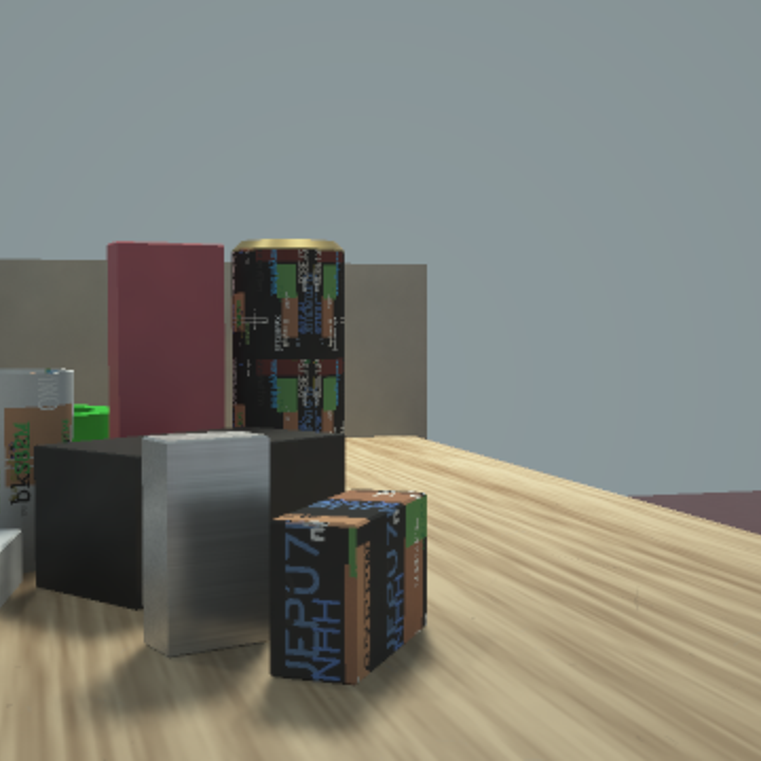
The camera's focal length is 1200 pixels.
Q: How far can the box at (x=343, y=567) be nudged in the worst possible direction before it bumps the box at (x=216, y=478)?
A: 14 millimeters
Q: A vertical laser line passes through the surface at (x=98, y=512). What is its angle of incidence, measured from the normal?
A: 90 deg
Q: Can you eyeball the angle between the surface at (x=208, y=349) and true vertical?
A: 0 deg
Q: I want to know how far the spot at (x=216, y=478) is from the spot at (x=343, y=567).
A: 53 millimeters
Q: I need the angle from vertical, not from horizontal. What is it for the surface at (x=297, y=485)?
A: 0 deg
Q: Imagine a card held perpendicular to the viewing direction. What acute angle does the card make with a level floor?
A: 87 deg
